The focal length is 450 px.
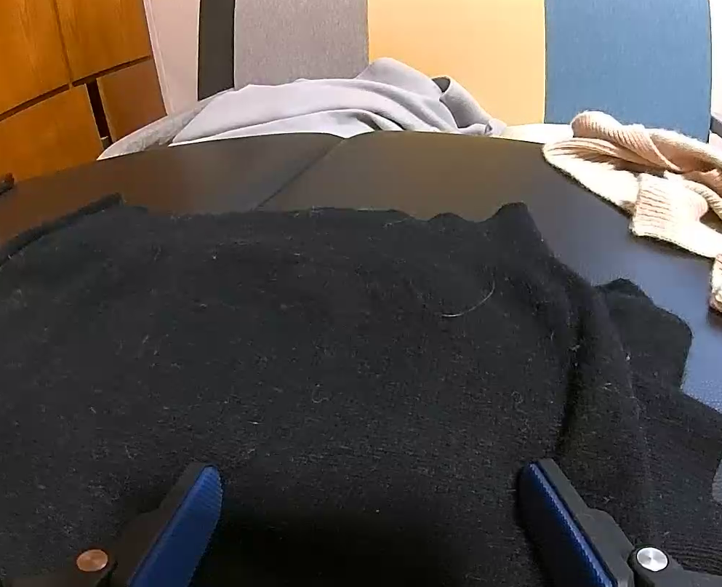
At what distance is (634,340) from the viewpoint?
16.0cm

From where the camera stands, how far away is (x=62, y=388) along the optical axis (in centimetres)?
14.4

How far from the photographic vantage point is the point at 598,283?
0.213 metres

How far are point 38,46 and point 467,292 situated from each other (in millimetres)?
1405

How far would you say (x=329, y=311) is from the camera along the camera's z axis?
0.164 meters

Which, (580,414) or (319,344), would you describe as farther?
(319,344)

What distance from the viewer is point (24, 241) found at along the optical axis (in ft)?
0.781

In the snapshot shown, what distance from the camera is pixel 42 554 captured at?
9.1 cm

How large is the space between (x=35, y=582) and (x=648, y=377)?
0.629ft

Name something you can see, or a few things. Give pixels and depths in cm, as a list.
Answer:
- grey garment [326,107]: 76.3 cm
- black knit sweater [297,343]: 15.3 cm
- cream sweater [697,212]: 24.7 cm

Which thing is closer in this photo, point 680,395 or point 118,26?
point 680,395

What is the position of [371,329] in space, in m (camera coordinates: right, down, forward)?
(0.004, 0.013, 0.156)

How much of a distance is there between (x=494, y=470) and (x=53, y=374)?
16.8 centimetres

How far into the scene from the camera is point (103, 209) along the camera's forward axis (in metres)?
0.279

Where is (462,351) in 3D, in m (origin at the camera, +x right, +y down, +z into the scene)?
(0.034, 0.019, 0.147)

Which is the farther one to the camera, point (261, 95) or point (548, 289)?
point (261, 95)

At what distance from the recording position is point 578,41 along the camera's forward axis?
0.730m

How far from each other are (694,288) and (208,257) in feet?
0.850
